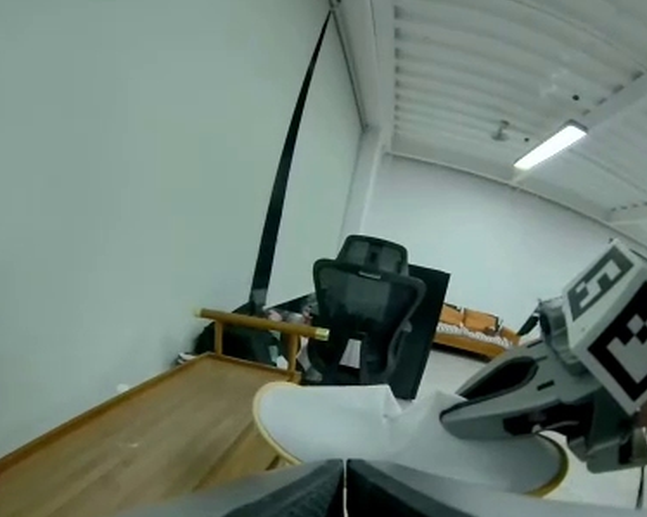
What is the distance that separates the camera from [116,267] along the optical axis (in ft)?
1.984

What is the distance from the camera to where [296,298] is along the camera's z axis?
2.049m

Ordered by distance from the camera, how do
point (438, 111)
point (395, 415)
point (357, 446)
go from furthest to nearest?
point (438, 111), point (395, 415), point (357, 446)

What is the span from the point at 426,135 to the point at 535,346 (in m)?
4.085

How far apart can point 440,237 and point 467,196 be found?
79.2 centimetres

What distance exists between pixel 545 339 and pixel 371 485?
0.183m

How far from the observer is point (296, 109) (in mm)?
1474

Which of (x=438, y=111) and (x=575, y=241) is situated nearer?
(x=438, y=111)

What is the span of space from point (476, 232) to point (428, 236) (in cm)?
76.2

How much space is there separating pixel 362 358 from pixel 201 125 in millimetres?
1217

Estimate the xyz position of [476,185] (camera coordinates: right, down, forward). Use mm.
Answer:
(2321, -1228, 3789)

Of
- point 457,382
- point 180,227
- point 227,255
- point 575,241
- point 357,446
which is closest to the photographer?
point 357,446

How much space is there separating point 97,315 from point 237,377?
1.307 feet

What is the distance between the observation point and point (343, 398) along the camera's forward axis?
0.219 m

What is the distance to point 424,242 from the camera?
3956 millimetres

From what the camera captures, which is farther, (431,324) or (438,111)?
(438,111)

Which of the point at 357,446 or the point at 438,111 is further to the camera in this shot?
the point at 438,111

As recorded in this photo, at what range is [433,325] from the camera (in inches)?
70.06

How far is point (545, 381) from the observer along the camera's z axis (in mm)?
127

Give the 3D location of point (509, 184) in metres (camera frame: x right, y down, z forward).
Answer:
(2.790, -1.289, 3.586)

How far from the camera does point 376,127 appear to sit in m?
3.160

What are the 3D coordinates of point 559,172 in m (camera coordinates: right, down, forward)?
(3.159, -1.404, 2.910)

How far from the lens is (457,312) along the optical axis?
144.47 inches
